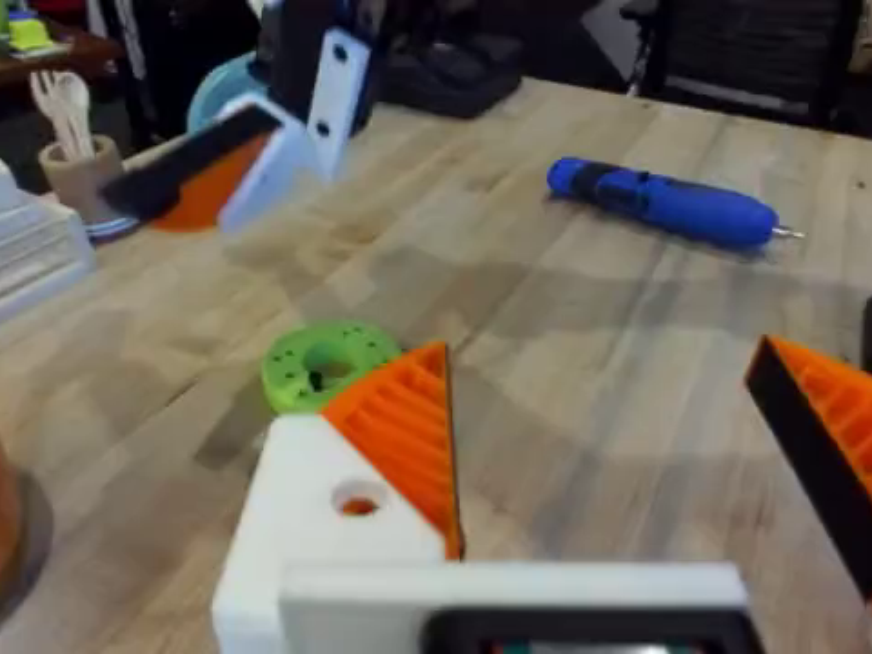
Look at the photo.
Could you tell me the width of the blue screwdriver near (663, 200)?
about 0.047 m
